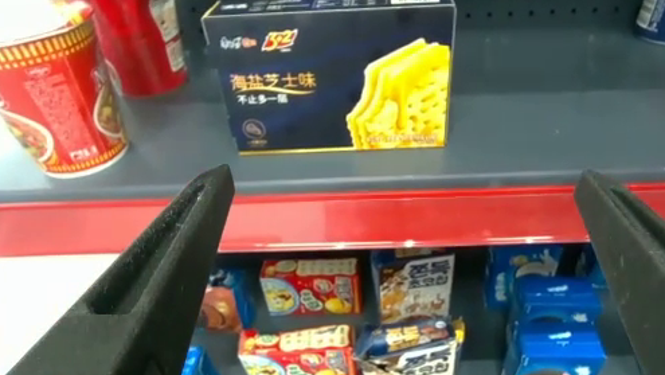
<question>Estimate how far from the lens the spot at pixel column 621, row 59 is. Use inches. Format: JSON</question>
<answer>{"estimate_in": 16.8}</answer>
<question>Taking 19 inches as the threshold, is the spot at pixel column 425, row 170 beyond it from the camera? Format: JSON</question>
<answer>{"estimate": false}</answer>
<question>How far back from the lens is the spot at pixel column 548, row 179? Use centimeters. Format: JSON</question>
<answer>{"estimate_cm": 29.7}</answer>
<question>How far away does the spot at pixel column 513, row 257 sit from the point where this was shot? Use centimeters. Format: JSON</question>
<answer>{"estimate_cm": 63.4}</answer>
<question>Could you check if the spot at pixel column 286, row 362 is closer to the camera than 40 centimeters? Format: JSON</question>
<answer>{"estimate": false}</answer>
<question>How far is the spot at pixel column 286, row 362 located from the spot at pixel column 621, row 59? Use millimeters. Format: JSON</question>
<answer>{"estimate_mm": 549}</answer>
